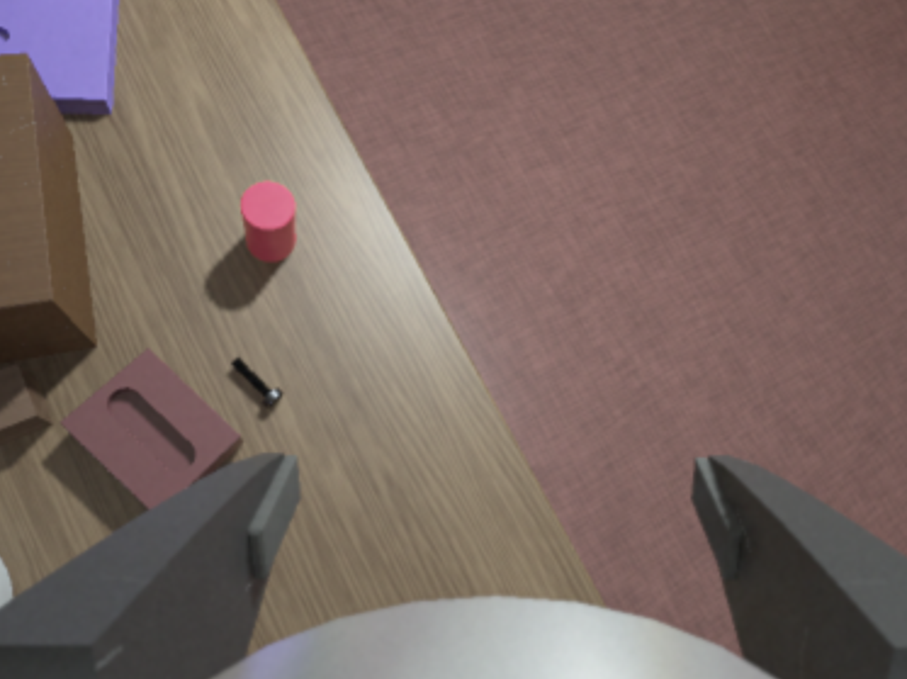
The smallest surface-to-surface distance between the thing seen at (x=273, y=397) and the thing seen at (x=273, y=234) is 5.6cm.
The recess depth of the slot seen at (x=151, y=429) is 0.7cm.
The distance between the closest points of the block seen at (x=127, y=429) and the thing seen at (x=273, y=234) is 7.3cm.
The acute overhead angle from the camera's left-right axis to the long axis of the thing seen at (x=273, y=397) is 43 deg.
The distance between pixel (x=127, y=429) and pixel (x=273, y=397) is 6.8cm.
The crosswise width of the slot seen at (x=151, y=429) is 1.5cm.
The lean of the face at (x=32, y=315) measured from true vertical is 1 deg.
